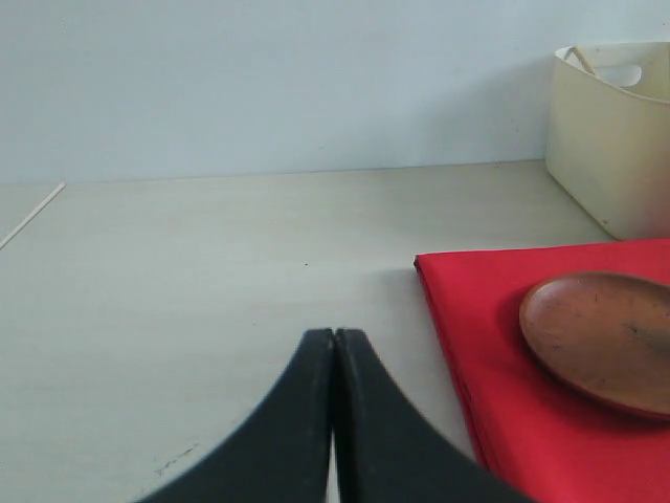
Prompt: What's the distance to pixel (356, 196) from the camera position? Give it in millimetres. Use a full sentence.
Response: Pixel (356, 196) has a depth from the camera of 632 millimetres.

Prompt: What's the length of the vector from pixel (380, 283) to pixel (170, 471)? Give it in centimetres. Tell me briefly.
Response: Straight-line distance, pixel (380, 283) to pixel (170, 471): 23 centimetres.

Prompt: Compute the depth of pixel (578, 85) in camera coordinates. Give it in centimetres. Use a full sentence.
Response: The camera is separated from pixel (578, 85) by 54 centimetres.

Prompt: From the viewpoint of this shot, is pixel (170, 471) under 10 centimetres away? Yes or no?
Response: no

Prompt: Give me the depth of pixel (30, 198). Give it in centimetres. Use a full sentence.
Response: The camera is separated from pixel (30, 198) by 68 centimetres.

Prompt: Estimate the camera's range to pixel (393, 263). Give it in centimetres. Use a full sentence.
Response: The z-distance from the camera to pixel (393, 263) is 50 centimetres.

